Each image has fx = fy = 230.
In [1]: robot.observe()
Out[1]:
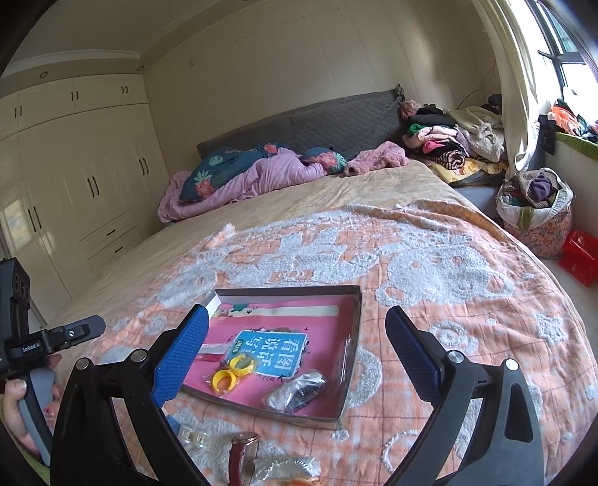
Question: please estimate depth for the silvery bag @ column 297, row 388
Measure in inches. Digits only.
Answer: 8.9

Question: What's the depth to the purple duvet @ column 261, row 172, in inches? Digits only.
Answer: 60.1

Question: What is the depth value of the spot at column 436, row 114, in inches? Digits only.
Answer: 53.6

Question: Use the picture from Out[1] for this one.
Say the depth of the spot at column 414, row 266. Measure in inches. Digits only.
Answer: 16.4

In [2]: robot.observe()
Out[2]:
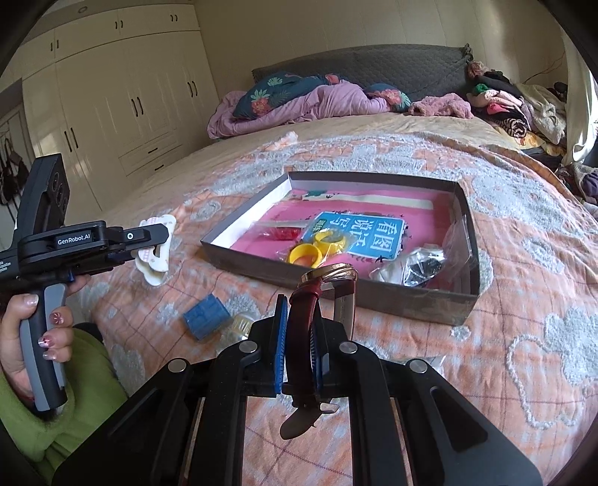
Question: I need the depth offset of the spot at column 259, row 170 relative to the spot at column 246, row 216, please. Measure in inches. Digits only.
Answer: 9.7

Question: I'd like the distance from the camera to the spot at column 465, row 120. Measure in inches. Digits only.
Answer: 33.5

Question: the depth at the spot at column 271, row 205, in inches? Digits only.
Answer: 15.3

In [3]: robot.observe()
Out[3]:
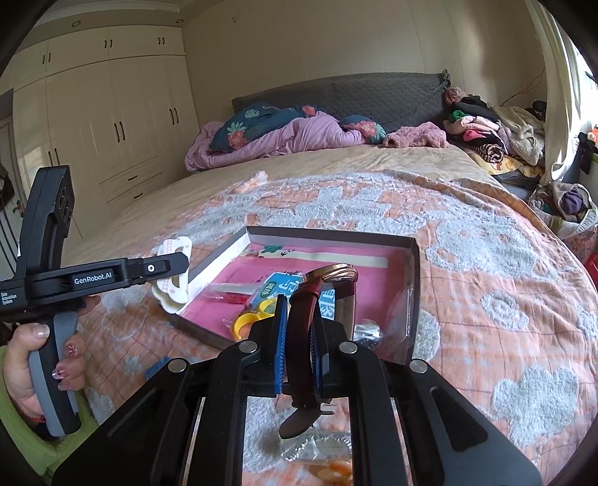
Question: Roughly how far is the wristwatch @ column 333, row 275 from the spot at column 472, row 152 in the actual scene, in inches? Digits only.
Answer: 62.1

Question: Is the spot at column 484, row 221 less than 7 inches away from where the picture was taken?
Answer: no

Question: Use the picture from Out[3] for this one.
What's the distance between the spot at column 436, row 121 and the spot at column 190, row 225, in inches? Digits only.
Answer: 76.7

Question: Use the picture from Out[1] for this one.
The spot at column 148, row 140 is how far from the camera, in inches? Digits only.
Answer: 91.5

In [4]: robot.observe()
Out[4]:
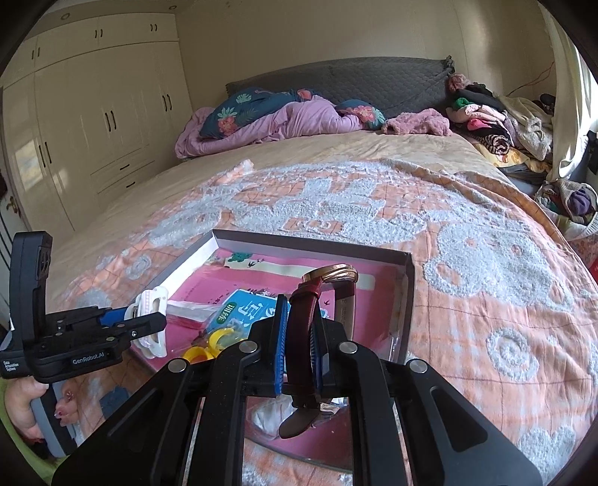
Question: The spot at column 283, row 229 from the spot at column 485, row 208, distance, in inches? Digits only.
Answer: 16.9

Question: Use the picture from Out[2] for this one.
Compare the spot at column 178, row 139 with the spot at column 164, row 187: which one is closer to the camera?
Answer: spot at column 164, row 187

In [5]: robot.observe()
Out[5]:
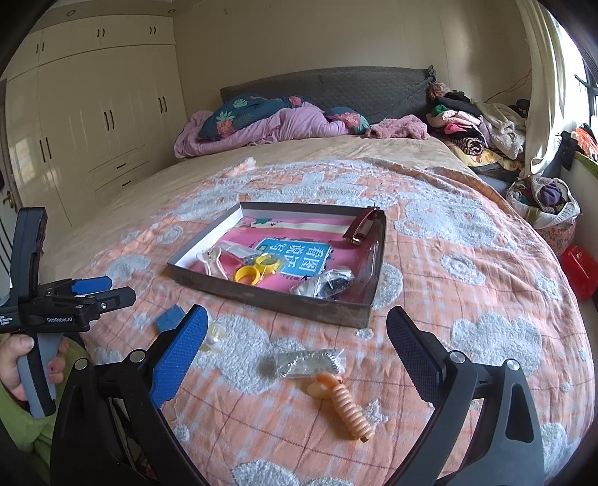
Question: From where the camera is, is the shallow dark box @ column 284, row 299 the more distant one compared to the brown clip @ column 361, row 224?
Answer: no

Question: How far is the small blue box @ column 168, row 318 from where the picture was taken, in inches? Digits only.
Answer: 10.0

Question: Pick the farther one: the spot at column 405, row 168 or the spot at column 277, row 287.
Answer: spot at column 405, row 168

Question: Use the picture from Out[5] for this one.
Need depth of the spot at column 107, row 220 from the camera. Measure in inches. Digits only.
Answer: 28.9

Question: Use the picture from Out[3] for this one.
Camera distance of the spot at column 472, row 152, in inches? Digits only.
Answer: 41.9

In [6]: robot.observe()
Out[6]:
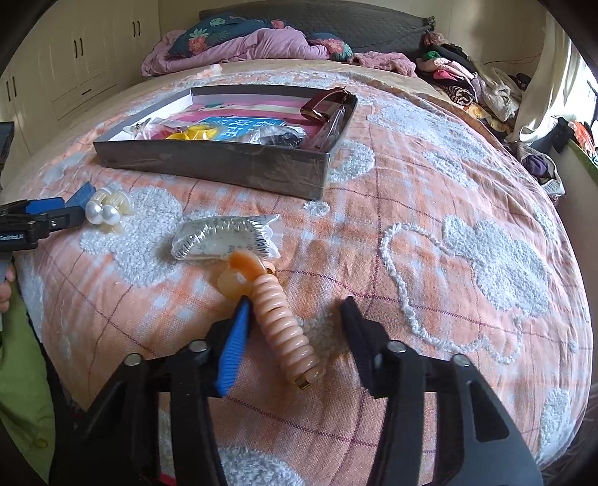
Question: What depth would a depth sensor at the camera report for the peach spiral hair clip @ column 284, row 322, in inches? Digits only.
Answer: 3.9

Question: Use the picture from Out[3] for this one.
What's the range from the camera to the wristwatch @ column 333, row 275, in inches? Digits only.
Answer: 4.7

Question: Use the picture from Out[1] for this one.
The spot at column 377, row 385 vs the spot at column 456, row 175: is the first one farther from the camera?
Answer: no

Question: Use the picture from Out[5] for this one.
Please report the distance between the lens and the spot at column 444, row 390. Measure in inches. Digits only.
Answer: 2.1

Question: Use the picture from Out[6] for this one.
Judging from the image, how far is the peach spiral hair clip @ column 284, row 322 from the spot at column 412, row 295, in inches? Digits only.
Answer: 2.9

